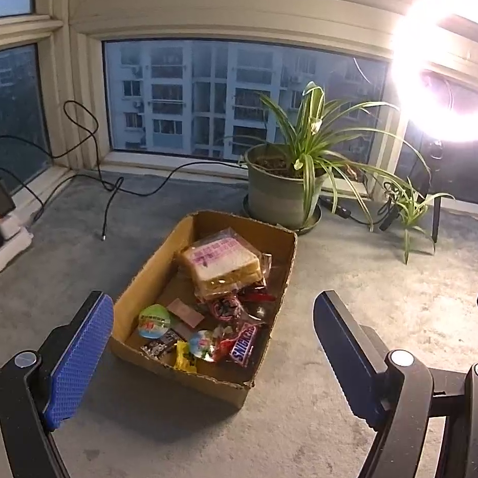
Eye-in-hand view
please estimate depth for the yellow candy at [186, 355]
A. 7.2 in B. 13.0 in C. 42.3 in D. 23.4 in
B
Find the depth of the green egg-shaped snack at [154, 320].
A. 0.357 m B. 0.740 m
A
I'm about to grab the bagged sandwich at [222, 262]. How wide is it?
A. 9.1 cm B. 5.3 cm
A
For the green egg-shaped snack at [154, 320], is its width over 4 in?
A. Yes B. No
B
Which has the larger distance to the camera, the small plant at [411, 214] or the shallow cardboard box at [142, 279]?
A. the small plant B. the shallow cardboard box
A
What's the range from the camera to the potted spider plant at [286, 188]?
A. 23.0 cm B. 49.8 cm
B
